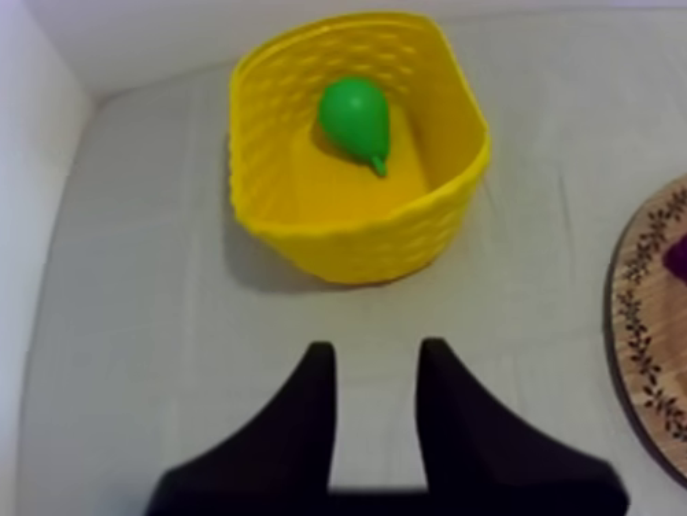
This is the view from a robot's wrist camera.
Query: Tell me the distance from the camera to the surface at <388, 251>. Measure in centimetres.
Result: 39.2 cm
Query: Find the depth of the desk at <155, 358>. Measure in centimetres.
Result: 46.2 cm
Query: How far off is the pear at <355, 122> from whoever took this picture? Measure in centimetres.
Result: 47.0 cm
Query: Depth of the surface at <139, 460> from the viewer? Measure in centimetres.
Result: 41.7 cm
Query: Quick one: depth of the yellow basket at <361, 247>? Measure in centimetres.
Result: 37.7 cm
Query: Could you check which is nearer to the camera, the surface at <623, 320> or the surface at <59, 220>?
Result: the surface at <623, 320>
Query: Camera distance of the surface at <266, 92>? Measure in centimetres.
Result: 48.1 cm
